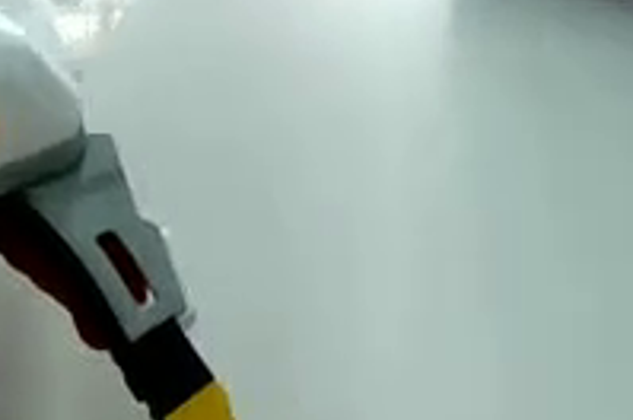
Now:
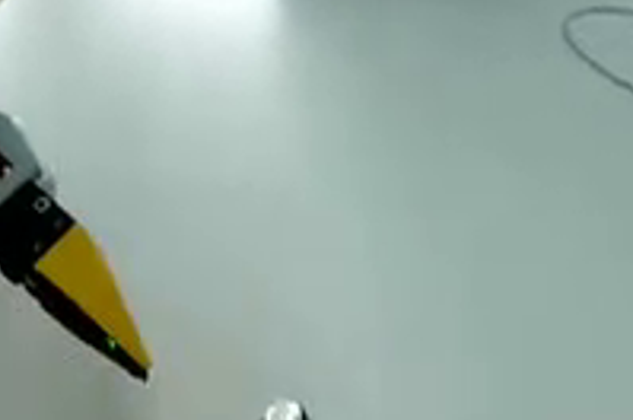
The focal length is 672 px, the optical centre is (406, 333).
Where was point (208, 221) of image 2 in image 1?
[343, 294]
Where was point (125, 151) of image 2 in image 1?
[268, 185]
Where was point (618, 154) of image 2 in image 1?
out of view
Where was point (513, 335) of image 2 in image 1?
out of view
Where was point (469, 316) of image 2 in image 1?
out of view
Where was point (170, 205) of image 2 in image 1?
[307, 265]
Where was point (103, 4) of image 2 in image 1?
out of view
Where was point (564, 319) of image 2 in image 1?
out of view
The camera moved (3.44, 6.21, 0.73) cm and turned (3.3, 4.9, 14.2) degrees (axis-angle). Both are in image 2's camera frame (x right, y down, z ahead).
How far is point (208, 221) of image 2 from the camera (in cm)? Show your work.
Same point in image 1: (343, 294)
Lens distortion: too large to triangulate
Depth: about 29.4 cm
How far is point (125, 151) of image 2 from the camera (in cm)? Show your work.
Same point in image 1: (268, 185)
Lens distortion: too large to triangulate
Depth: about 32.1 cm
